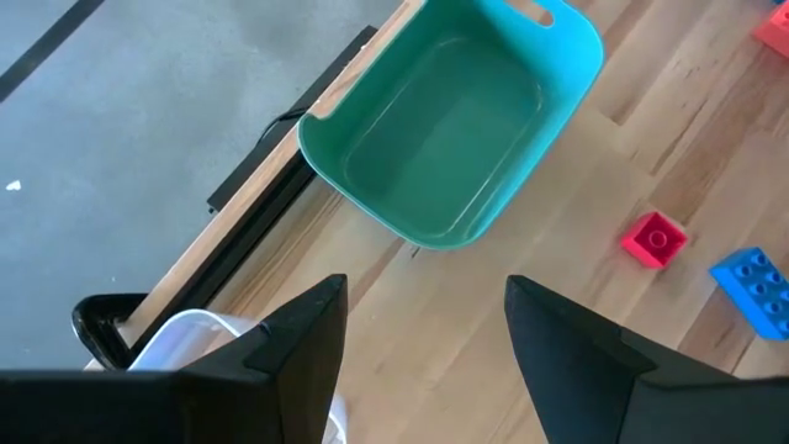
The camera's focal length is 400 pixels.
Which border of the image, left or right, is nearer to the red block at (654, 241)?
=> Right.
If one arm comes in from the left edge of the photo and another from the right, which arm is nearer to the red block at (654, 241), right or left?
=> Right.
